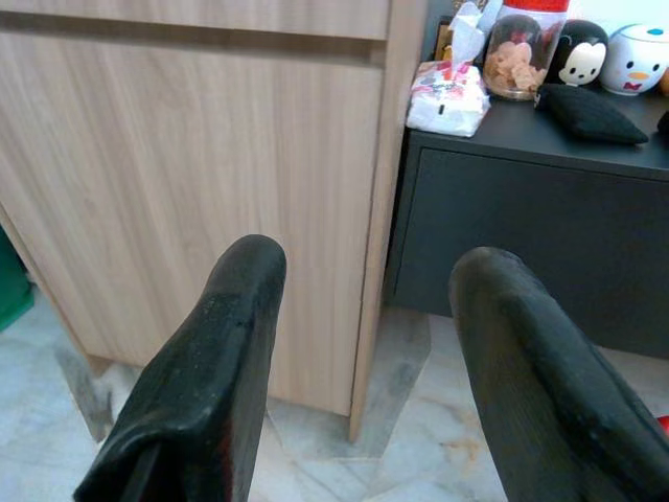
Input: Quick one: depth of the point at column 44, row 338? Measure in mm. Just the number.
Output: 981
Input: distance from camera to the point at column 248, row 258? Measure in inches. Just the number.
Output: 3.6
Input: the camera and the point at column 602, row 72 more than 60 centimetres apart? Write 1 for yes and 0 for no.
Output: 1
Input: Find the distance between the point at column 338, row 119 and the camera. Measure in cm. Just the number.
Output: 41.7
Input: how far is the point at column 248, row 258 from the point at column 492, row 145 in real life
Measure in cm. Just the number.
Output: 55.4
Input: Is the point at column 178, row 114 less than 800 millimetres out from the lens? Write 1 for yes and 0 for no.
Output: 1
